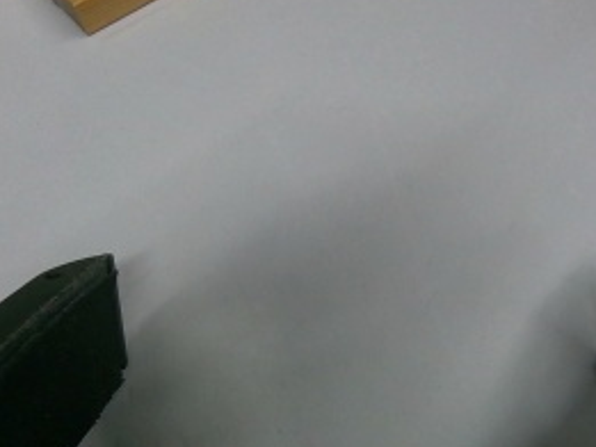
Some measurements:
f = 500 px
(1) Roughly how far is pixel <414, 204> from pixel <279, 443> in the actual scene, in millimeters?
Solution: 58 millimeters
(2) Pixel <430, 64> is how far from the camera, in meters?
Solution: 0.127 meters
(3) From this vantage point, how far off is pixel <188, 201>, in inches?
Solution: 4.7 inches
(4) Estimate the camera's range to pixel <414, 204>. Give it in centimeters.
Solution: 11.1 centimeters
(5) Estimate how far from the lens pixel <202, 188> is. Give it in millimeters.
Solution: 122 millimeters
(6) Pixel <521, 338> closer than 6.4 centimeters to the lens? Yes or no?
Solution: No
